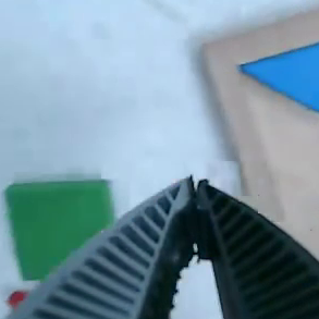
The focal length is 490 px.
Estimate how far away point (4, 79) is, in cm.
16.7
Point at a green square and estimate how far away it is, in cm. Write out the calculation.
Position in the image: (57, 222)
Edge pixels: (11, 234), (113, 215)
Size in pixels = √((113 - 11)² + (234 - 215)²) = 104 px
True size ≈ 3.7 cm
Distance = focal length · true size / size in pixels = 490 · 3.7 / 104 = 17.4 cm
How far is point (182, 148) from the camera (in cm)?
17.3
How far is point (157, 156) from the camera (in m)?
0.17
